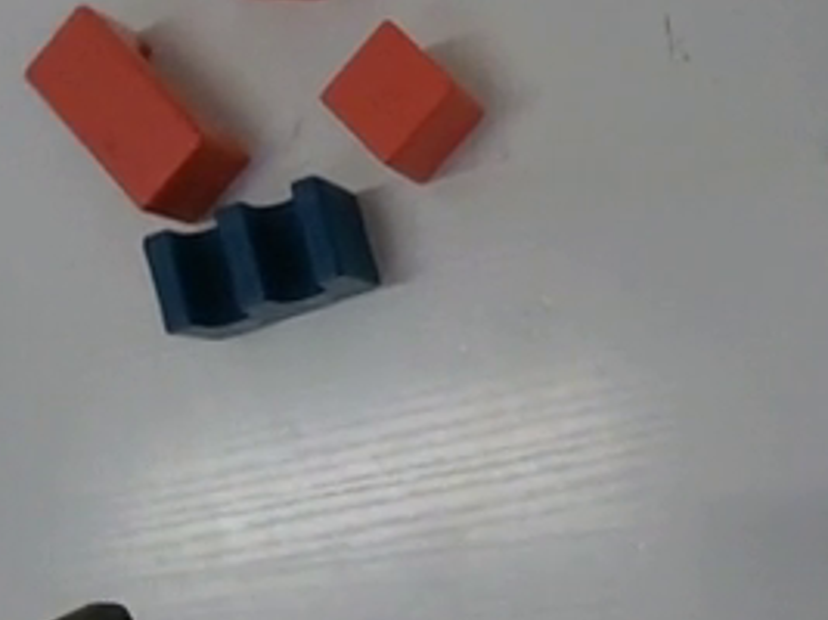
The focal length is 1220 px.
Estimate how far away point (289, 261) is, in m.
0.358
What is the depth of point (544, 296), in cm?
35.6
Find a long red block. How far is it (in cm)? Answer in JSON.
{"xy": [131, 113], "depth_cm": 35.5}
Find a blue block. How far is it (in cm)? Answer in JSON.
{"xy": [265, 261], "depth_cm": 35.1}
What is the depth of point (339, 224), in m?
0.349
